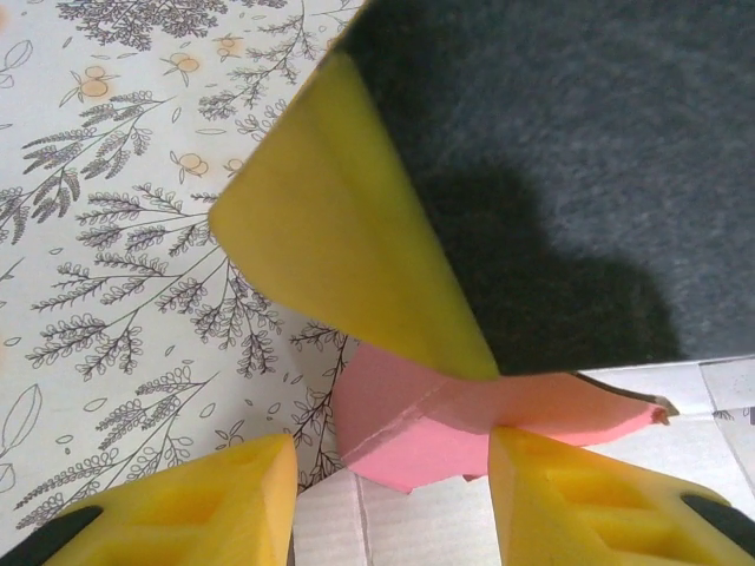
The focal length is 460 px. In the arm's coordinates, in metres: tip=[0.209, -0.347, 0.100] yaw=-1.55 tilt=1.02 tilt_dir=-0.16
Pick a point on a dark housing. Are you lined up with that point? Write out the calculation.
Dark housing: at (566, 177)
Where the gripper would land, going straight down: (390, 451)
Error right in the image ≈ -0.005 m (measured in the arm's xy plane; from this camera angle, the point appears right of the landing spot)
Error up in the image ≈ 0.008 m
Image right, in the arm's axes = (cos(yaw), sin(yaw)) = (cos(-1.55), sin(-1.55)) = (0.021, -1.000)
Image up, in the arm's axes = (-sin(yaw), cos(yaw)) = (1.000, 0.021)
Move = error right × image right + error up × image up = -0.005 × (0.021, -1.000) + 0.008 × (1.000, 0.021) = (0.008, 0.005) m
Target = tip + move = (0.209, -0.347) + (0.008, 0.005) = (0.217, -0.342) m
Length of the move = √(0.008² + 0.005²) = 0.009 m
Lined up (within 0.02 m)? 0.009 < 0.02, so yes
